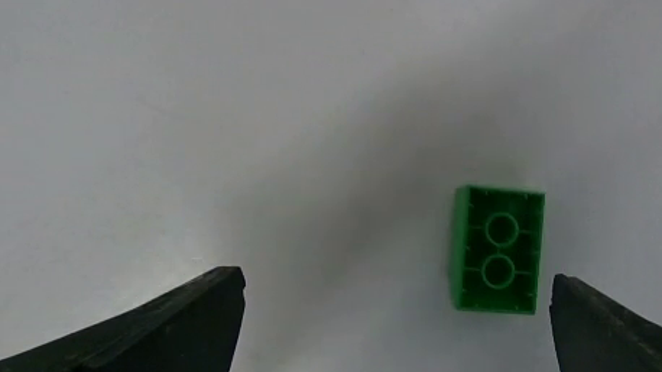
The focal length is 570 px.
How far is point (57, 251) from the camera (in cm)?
20.8
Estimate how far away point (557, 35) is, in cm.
24.2
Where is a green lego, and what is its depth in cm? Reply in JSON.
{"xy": [499, 251], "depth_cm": 21.5}
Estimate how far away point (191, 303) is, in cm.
11.8
